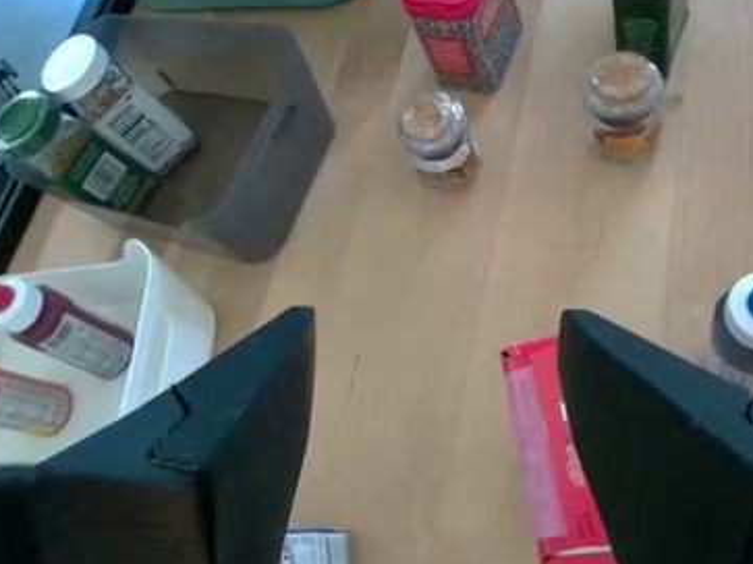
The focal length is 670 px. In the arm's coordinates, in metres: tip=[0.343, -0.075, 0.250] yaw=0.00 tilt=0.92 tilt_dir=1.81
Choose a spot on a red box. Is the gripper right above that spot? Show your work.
Red box: pixel (563, 511)
Where the gripper would land: (528, 473)
Offset right in the image ≈ 0.009 m
Offset up in the image ≈ -0.012 m
Image right, in the arm's axes = (cos(yaw), sin(yaw)) = (cos(0.00), sin(0.00)) = (1.000, 0.000)
Image up, in the arm's axes = (-sin(yaw), cos(yaw)) = (0.000, 1.000)
Move = offset right × image right + offset up × image up = 0.009 × (1.000, 0.000) + (-0.012) × (0.000, 1.000) = (0.009, -0.012) m
Goal = tip + move = (0.343, -0.075) + (0.009, -0.012) = (0.352, -0.087) m
Distance to move = √(0.009² + (-0.012)²) = 0.015 m
Lined up (within 0.02 m)? 0.015 < 0.02, so yes
